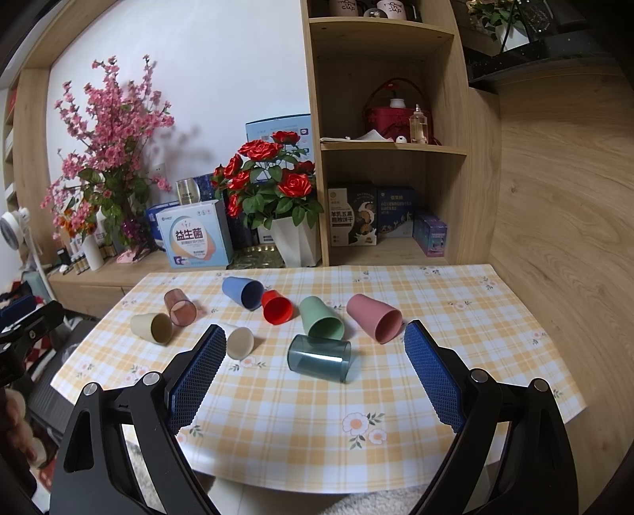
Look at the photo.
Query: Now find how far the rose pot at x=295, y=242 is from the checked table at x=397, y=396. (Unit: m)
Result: 0.501 m
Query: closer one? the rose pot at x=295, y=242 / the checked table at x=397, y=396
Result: The checked table
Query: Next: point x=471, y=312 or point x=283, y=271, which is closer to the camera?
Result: Point x=471, y=312
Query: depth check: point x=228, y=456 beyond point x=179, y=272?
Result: No
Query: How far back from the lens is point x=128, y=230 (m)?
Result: 0.983 m
